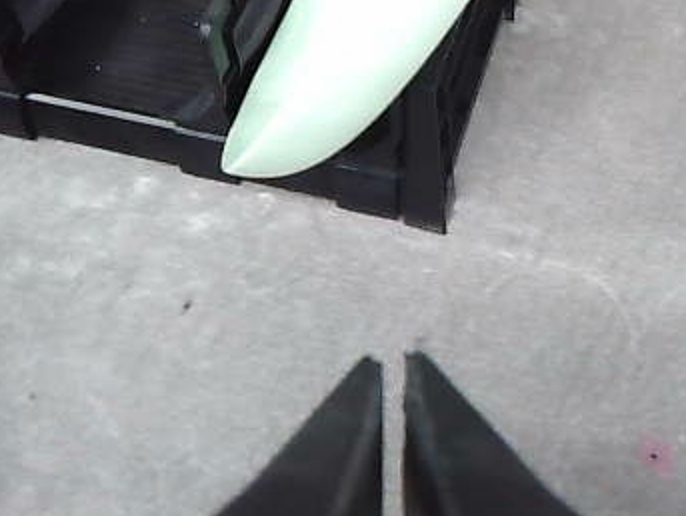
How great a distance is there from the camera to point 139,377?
0.335 metres

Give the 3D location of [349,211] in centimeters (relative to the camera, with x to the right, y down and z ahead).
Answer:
(0.2, -1.9, 35.9)

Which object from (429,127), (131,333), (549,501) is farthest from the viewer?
(131,333)

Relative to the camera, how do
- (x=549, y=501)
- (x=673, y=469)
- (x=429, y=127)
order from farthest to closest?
(x=429, y=127)
(x=673, y=469)
(x=549, y=501)

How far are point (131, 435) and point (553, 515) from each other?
257mm

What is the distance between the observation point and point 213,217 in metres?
0.372

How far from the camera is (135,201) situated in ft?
1.261

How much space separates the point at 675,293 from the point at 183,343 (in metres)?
0.178

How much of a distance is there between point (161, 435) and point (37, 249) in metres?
0.107

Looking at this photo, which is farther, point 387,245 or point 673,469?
point 387,245

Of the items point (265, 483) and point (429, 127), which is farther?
point (429, 127)

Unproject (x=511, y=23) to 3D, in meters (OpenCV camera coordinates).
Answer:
(0.075, -0.105, 0.393)

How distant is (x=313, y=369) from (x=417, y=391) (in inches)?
8.24

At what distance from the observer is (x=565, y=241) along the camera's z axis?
334mm

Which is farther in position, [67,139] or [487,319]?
[67,139]

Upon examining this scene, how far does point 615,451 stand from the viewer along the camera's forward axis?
287 millimetres

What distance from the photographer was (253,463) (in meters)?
0.309

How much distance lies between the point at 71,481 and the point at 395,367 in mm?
114

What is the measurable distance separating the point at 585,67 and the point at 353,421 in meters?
0.305

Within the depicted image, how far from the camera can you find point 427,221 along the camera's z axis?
34.4cm

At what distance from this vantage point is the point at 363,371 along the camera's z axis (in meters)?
0.118

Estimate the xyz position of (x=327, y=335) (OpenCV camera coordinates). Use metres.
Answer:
(-0.006, 0.028, 0.331)

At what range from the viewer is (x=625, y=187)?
343mm
